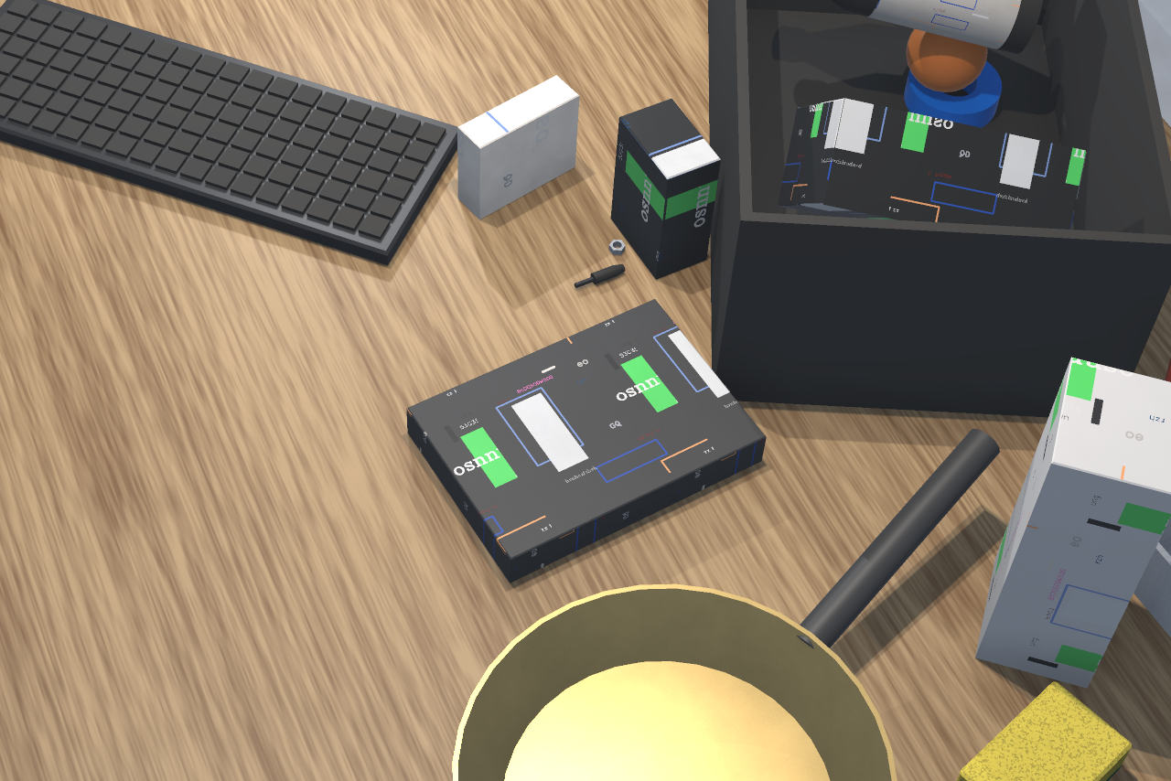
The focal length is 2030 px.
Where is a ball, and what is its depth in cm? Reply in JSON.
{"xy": [944, 61], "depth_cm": 141.7}
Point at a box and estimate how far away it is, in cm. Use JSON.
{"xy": [925, 169], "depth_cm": 122.8}
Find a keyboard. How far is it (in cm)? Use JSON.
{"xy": [217, 129], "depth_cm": 140.7}
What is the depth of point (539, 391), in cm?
126.6
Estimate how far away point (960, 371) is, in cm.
127.3
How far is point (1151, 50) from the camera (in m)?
2.583
